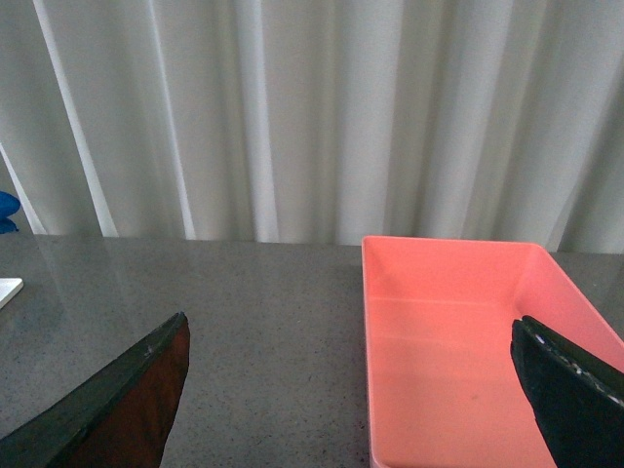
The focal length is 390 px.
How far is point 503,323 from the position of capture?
542 millimetres

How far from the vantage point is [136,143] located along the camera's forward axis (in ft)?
2.286

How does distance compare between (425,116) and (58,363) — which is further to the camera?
(425,116)

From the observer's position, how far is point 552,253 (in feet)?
2.341

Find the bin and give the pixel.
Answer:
(370, 340)

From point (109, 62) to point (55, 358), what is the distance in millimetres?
453

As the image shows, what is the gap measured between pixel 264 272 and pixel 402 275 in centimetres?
23.0

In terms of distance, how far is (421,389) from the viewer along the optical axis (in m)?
0.440

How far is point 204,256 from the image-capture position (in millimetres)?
706

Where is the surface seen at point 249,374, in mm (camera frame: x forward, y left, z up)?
(461, 75, -162)

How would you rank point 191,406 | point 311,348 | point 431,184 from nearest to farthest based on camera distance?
point 191,406 → point 311,348 → point 431,184

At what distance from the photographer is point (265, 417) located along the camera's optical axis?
41.0 cm

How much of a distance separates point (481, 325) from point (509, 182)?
0.289 meters

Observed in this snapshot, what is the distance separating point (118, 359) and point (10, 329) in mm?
602

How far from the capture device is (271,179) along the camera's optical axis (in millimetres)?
681

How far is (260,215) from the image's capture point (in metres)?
0.731

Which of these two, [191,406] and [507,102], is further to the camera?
[507,102]

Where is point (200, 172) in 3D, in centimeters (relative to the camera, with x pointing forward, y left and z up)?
(68.9, 19.9, 11.8)
